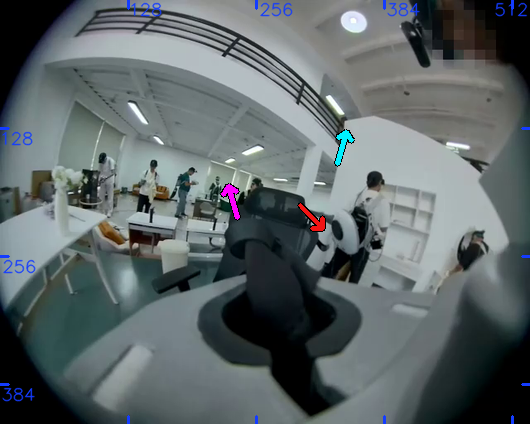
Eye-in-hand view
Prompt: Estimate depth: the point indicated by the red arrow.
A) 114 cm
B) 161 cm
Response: B)

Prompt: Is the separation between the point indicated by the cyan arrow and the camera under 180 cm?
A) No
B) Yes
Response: A)

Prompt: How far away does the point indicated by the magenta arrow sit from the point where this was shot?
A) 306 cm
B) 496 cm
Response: B)

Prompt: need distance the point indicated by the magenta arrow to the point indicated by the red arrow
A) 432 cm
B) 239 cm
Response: A)

